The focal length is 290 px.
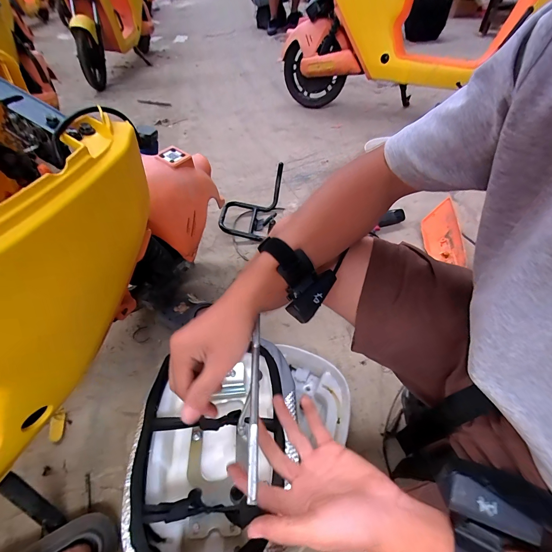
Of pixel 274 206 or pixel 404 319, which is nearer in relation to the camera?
pixel 404 319

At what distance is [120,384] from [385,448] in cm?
61.3

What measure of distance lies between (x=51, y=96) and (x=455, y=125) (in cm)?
212.5

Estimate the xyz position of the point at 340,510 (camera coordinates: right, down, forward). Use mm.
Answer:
(56, 201, 249)

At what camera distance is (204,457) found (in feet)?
1.603

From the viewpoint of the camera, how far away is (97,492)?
22.04 inches

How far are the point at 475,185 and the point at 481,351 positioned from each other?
15.1cm

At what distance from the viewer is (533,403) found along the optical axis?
25.6 cm

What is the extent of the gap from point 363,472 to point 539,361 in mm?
189

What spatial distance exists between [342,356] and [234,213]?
68.3cm

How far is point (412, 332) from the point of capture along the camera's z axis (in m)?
0.365

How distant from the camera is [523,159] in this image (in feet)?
0.705

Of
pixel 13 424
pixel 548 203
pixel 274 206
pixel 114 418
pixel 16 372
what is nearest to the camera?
pixel 548 203

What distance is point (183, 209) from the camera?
606 millimetres

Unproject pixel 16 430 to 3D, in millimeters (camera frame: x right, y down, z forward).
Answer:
(-379, 226, 422)

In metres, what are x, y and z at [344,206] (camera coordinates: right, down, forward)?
(0.076, -0.077, 0.319)

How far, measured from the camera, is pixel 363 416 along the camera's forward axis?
62.9 cm

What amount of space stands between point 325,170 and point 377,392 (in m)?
1.053

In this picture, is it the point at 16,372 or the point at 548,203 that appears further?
the point at 16,372

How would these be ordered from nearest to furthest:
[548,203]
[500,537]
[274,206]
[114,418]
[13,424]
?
[548,203], [500,537], [13,424], [114,418], [274,206]

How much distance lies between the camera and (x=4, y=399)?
384mm

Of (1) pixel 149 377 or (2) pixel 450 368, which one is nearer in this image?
(2) pixel 450 368

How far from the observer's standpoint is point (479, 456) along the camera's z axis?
31.9cm
